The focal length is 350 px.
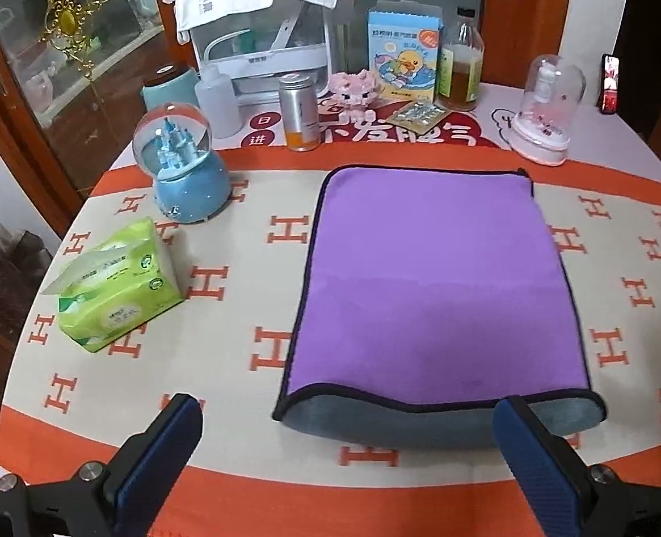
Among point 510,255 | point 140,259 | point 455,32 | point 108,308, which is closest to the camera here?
point 108,308

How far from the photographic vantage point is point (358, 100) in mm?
511

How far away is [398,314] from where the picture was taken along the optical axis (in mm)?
318

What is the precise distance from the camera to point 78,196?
40.78 inches

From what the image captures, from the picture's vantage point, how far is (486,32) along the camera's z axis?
577 millimetres

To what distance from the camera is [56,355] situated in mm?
323

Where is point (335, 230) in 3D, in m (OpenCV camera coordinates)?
(0.006, -0.042, 0.386)

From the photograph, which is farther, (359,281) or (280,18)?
(280,18)

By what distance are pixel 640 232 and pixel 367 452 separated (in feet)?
1.621

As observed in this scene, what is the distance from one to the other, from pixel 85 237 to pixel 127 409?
0.304 meters

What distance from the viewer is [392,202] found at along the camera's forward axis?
40.8 cm

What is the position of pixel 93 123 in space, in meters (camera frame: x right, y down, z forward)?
(-0.974, -0.622, 1.111)

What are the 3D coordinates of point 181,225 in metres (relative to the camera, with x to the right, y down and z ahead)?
(-0.194, -0.058, 0.426)

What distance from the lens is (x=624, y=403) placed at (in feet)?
0.777

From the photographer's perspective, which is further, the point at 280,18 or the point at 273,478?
the point at 280,18

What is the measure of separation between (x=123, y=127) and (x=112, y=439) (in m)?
1.334

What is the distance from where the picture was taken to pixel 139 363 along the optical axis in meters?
0.312

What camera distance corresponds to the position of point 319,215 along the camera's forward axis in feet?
1.315

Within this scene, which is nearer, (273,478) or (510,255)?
(273,478)

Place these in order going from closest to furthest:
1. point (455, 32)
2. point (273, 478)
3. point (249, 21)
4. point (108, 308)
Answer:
point (273, 478) → point (108, 308) → point (455, 32) → point (249, 21)

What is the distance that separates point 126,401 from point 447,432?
299 millimetres

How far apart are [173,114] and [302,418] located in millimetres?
348

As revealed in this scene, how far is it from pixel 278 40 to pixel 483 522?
0.704m
